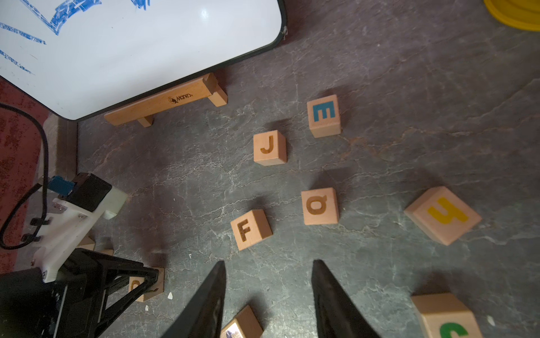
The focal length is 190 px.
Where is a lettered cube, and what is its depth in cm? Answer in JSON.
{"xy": [319, 200], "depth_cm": 17.3}
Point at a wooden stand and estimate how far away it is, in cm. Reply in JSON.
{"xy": [203, 87], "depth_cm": 22.0}
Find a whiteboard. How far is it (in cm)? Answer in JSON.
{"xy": [87, 54], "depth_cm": 23.1}
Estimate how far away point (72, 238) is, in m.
0.176
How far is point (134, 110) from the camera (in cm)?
26.5
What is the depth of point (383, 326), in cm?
16.4
